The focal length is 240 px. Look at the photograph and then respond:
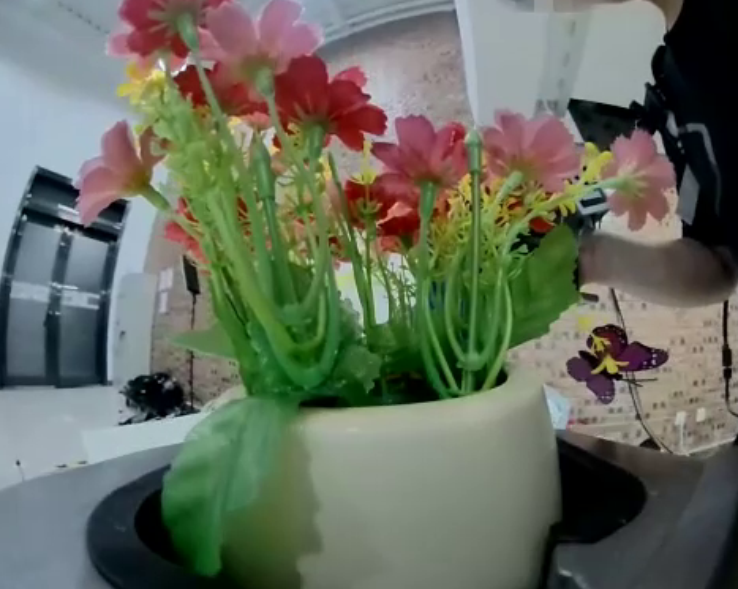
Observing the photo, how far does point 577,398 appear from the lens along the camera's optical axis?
101.0cm

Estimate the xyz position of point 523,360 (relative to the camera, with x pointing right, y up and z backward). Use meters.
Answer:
(0.937, -0.387, -1.251)

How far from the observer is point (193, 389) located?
2.362m

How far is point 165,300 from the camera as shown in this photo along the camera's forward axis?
2.961 metres

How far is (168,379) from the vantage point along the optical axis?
246.2 cm

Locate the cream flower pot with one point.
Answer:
(414, 496)

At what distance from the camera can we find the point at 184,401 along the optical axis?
2372mm

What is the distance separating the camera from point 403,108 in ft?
6.582

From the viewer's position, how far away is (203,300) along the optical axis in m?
2.540

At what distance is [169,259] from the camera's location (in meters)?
3.106

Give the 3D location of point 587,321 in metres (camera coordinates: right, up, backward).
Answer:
(1.337, -0.133, -1.146)
